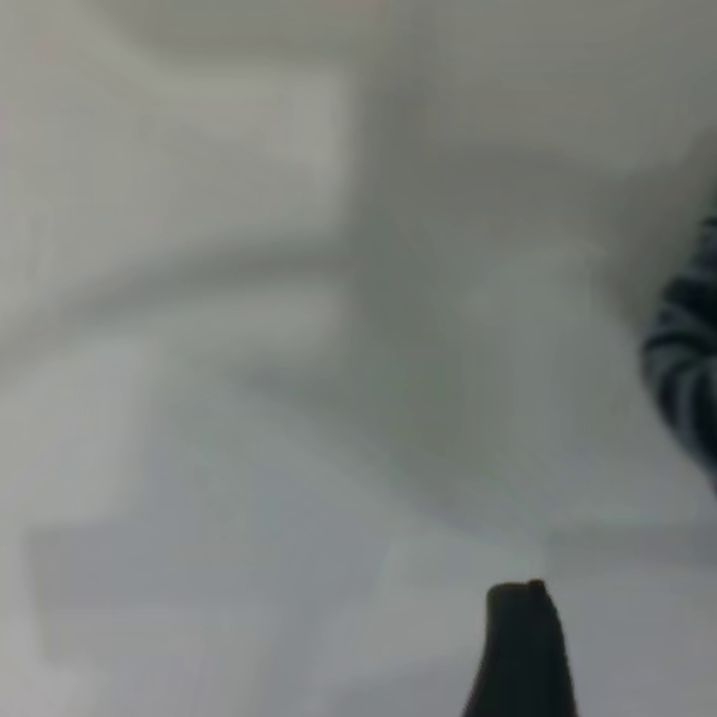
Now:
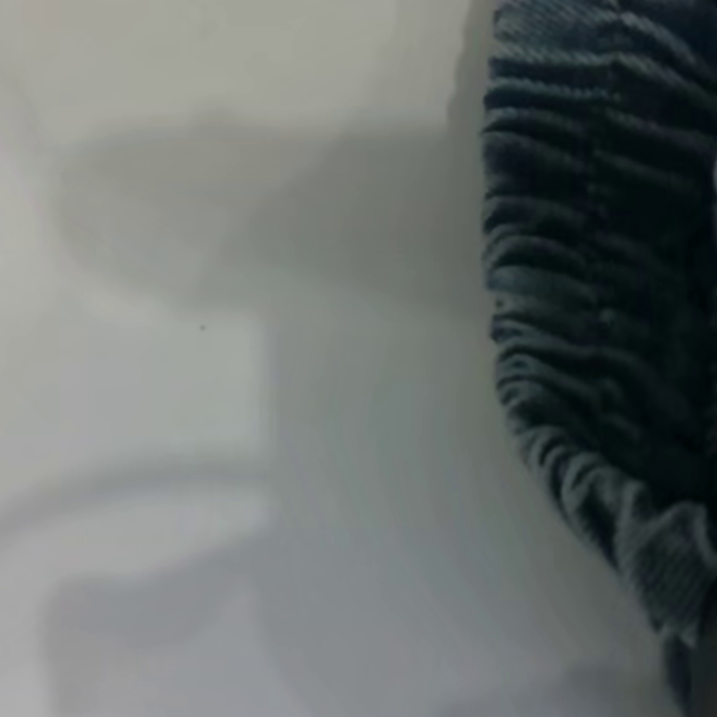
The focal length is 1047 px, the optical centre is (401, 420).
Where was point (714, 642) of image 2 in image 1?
on the gripper
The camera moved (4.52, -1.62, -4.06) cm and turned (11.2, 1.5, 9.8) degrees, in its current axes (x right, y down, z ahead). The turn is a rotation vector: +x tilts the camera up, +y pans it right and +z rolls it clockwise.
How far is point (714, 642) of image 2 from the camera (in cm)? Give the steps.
Same point in image 1: it moves with the camera, so can't triangulate
Estimated depth ≈ 11.9 cm
